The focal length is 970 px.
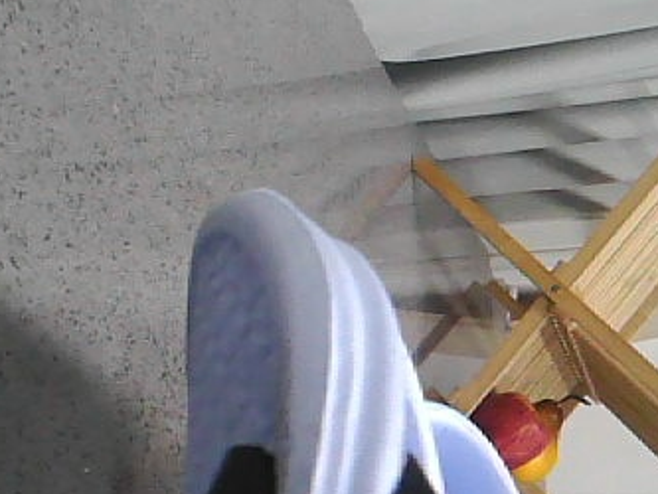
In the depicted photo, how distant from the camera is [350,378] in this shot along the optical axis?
106 mm

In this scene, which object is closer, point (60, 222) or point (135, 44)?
point (60, 222)

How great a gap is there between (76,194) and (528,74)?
65.8cm

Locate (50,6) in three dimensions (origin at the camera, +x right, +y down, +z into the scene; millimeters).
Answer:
(-106, -91, 370)

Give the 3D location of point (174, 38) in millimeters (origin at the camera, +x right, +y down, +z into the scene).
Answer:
(-75, -101, 472)

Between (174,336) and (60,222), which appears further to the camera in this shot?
(174,336)

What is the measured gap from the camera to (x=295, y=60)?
646mm

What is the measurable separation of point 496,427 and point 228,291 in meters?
0.800

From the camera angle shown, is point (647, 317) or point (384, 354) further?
point (647, 317)

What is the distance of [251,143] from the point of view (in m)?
0.559

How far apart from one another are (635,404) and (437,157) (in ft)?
1.143

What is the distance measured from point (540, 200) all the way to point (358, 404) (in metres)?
1.155

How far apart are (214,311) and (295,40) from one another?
1.739 feet

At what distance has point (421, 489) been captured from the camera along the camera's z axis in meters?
0.103

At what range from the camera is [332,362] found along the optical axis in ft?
0.346

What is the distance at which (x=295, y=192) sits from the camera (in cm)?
62.8

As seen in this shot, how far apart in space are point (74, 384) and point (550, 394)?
817 mm

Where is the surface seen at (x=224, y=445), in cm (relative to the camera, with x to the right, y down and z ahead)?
(-1.4, 2.7, 13.3)

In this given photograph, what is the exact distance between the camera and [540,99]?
1.003m

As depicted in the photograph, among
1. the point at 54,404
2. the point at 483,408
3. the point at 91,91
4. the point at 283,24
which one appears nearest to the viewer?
the point at 54,404

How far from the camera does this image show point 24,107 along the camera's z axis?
34.9 cm

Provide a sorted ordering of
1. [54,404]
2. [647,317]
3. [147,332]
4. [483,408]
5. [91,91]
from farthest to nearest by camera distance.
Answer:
1. [647,317]
2. [483,408]
3. [147,332]
4. [91,91]
5. [54,404]

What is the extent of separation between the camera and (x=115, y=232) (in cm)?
40.4
